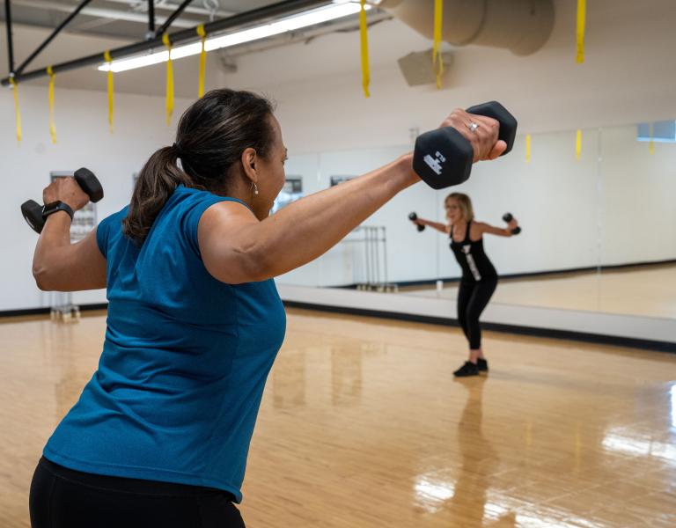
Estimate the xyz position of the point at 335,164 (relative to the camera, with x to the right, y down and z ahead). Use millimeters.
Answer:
(-30, -1373, 11086)

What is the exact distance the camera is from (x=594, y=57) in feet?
25.9

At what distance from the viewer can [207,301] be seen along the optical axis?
1167 millimetres

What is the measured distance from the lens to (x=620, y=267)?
323 inches

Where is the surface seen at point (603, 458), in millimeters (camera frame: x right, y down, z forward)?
(1437, 1051, 4367)

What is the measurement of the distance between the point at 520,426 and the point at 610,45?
14.4 feet

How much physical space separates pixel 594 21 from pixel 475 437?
15.9 ft

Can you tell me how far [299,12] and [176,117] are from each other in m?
6.91

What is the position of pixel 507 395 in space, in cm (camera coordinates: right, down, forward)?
(124, 96, 590)

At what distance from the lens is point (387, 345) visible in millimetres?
8266

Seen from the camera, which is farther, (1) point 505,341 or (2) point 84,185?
(1) point 505,341

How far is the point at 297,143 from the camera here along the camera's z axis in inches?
456

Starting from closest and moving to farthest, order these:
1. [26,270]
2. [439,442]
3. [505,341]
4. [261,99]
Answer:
[261,99]
[439,442]
[505,341]
[26,270]

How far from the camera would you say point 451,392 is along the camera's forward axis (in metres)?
6.01

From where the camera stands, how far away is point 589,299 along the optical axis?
822 centimetres

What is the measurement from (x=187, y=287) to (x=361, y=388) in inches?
203

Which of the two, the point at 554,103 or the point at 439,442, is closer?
the point at 439,442

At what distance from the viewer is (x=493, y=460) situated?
14.2 ft

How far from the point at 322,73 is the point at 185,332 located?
400 inches

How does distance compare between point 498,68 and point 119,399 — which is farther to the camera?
point 498,68

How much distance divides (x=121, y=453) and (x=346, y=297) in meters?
9.81

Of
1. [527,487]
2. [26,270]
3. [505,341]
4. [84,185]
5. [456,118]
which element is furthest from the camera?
[26,270]

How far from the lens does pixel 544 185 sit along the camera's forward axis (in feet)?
28.6
